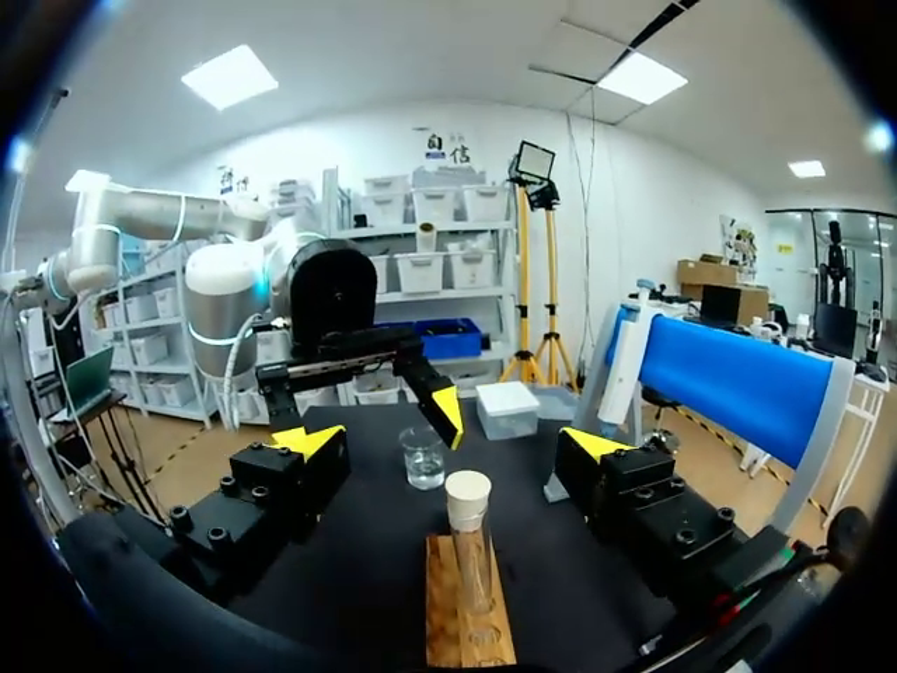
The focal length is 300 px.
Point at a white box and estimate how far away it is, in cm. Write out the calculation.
Position in the image: (418, 267)
Opposite edges: (400, 272), (442, 272)
Size in pixels = 442 - 400 = 42 px
Real size: about 24.8 cm
Distance = focal length * real size / size in pixels = 300 * 24.8 / 42 = 177.1 cm
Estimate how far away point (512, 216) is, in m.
1.815
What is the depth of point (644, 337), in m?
0.241
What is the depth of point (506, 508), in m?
0.352
